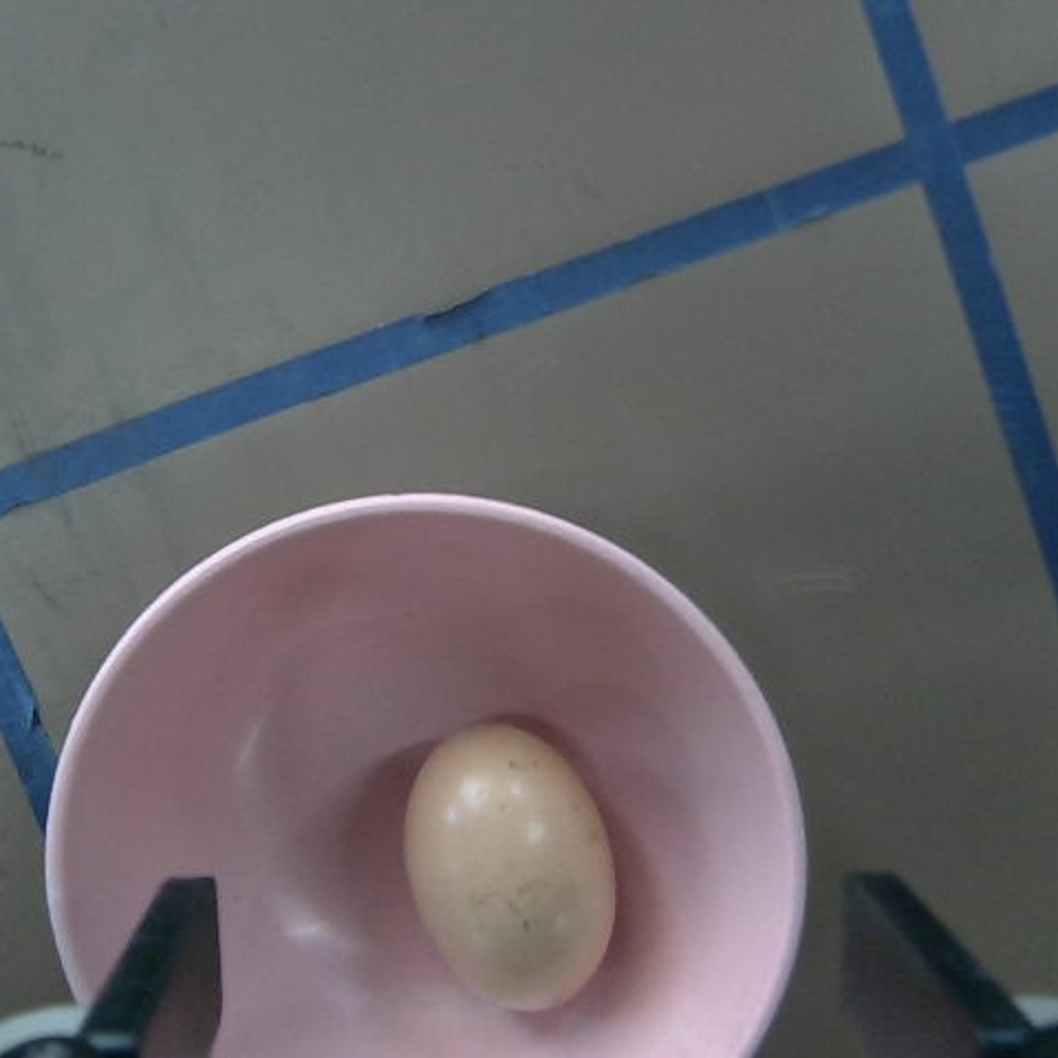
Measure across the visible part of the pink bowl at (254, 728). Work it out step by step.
True span ≈ 13.0 cm
Edges: (58, 776), (792, 776)
Span in the image = 792 - 58 = 734 px
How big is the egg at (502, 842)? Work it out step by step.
True span ≈ 5.7 cm
Edges: (465, 731), (556, 1004)
Span in the image = √((556 - 465)² + (1004 - 731)²) = 288 px
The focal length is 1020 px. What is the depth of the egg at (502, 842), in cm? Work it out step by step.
Distance from the camera = focal length · true span / span in the image = 1020 · 5.7 / 288 = 20.2 cm
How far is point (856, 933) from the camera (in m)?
0.141
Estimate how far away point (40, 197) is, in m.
0.227
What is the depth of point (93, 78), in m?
0.225
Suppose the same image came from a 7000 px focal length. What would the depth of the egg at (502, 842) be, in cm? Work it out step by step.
Distance from the camera = focal length · true span / span in the image = 7000 · 5.7 / 288 = 138.5 cm
